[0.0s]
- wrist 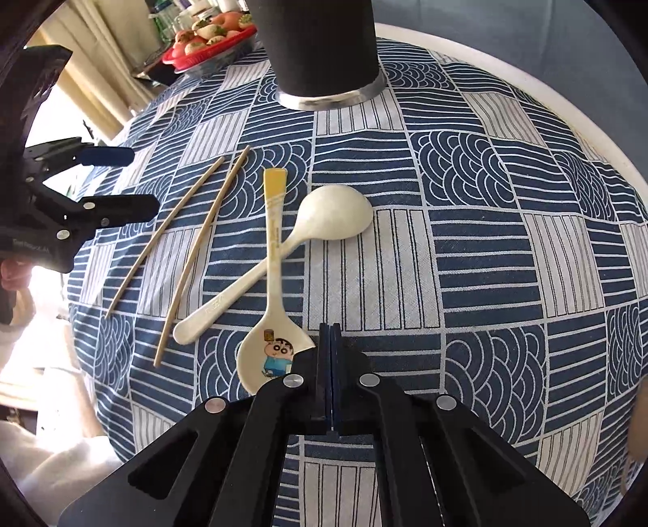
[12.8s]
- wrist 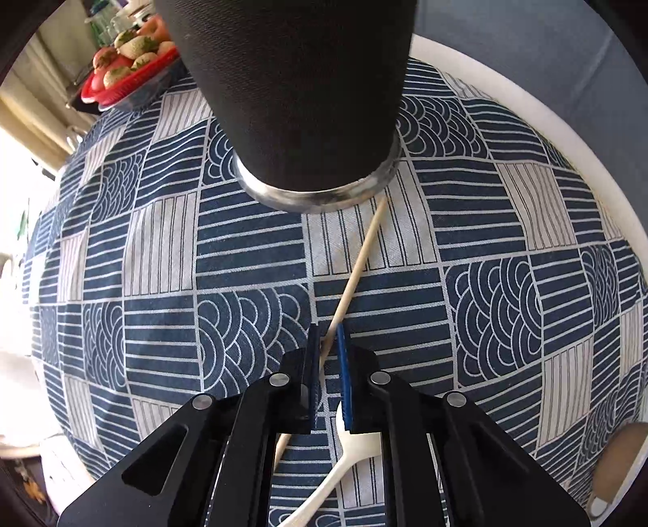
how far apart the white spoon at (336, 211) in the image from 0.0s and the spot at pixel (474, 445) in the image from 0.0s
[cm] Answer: About 12.9 centimeters
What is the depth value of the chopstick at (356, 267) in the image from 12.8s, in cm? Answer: About 13.5 centimeters
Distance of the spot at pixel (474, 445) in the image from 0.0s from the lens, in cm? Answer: About 4.5 centimeters
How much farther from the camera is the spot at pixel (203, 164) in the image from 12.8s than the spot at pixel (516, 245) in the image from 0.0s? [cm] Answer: 4.1 centimeters
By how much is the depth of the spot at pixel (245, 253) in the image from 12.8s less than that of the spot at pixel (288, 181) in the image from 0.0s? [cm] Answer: 2.7 centimeters
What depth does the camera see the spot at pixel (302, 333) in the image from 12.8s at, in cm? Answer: About 13.0 centimeters
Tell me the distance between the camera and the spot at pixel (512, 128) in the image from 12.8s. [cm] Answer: About 14.8 centimeters
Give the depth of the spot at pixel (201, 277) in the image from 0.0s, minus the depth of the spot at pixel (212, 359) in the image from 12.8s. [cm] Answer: 2.8 centimeters
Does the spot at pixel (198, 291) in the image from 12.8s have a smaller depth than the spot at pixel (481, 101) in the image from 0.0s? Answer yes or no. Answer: Yes
